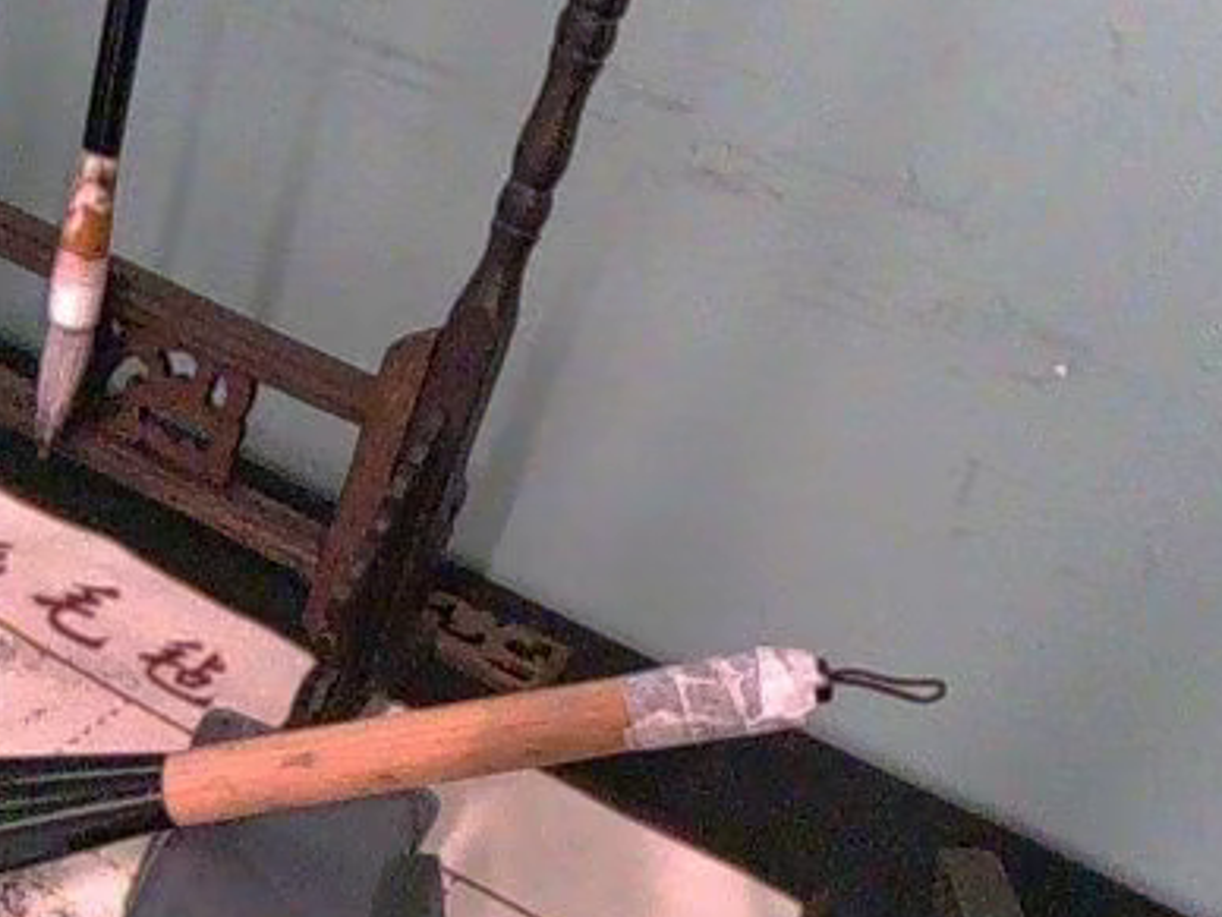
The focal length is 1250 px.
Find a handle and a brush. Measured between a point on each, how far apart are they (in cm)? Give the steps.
Handle: pixel (763, 688), depth ≈ 21.0 cm
Brush: pixel (80, 278), depth ≈ 30.3 cm
Offset in the image plane ≈ 18.0 cm
Depth offset = 30.3 - 21.0 = 9.3 cm
Total distance = √(offset in the image plane² + depth offset²) = √(18.0² + 9.3²) = 20.3 cm
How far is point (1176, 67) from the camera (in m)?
0.345
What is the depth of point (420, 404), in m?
0.301
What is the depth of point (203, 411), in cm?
32.3
